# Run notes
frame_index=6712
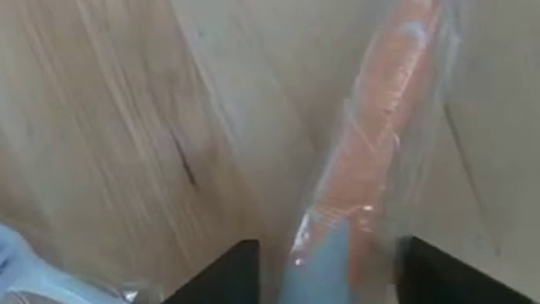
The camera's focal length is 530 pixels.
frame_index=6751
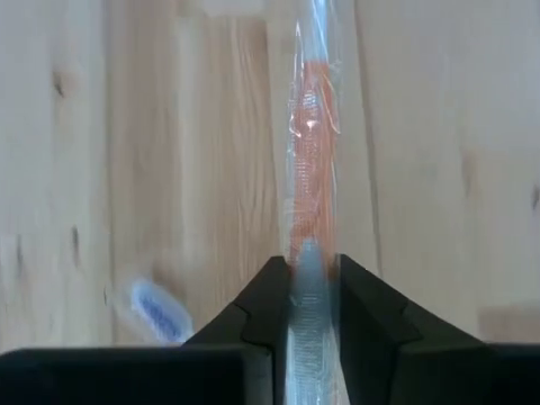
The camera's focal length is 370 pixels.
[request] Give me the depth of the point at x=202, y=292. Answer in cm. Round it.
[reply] 17
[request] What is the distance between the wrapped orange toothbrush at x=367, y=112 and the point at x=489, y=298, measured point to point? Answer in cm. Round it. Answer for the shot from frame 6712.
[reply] 5
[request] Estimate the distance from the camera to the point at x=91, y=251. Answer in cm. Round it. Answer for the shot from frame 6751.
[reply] 17
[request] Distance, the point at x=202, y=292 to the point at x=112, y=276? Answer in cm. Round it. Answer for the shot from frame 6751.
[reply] 4
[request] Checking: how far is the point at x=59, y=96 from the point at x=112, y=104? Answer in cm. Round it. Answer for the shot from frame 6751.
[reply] 3
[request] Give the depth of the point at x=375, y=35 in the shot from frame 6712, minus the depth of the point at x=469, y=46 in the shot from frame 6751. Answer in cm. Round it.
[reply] -7
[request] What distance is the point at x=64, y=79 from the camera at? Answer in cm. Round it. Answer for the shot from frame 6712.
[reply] 11
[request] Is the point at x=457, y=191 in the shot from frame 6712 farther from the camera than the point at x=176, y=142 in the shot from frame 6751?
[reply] no
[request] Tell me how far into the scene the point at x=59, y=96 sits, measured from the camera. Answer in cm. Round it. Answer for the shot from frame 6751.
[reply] 18
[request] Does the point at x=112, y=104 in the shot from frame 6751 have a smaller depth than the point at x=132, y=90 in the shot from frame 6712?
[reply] no
